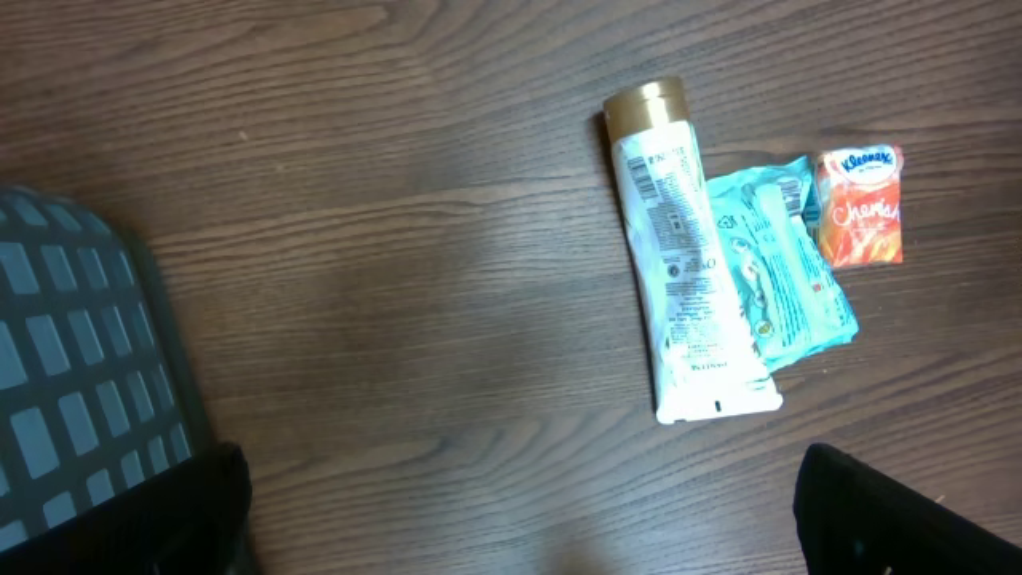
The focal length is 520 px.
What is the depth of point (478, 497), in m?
0.35
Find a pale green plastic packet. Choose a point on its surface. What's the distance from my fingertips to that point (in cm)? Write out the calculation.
Where the fingertips would meet: at (507, 472), depth ≈ 9.5 cm
Pale green plastic packet: at (800, 313), depth ≈ 31.7 cm
Ahead = object depth - fingertip depth = 31.7 - 9.5 = 22.2 cm
Right of the fingertips ≈ 17.8 cm
Down from the fingertips ≈ -1.8 cm
Straight-line distance = sqrt(ahead^2 + right^2 + down^2) = sqrt(22.2^2 + 17.8^2 + (-1.8)^2) = 28.5 cm
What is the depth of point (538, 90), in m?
0.33
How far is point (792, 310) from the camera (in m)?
0.32
